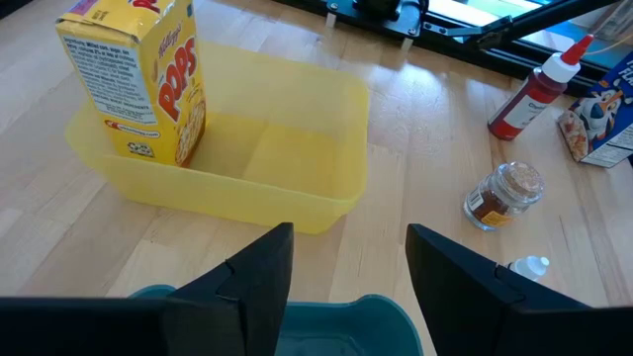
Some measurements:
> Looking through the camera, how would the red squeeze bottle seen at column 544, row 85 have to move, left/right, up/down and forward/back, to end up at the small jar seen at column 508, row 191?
left: 6.7 cm, down: 10.0 cm, back: 5.4 cm
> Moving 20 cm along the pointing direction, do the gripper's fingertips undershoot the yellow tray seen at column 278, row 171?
no
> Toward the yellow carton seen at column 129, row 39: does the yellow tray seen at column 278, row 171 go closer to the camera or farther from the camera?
closer
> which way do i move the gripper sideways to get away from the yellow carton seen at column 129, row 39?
right
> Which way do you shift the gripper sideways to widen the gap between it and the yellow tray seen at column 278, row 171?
right
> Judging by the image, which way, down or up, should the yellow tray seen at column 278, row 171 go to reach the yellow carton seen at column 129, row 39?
up
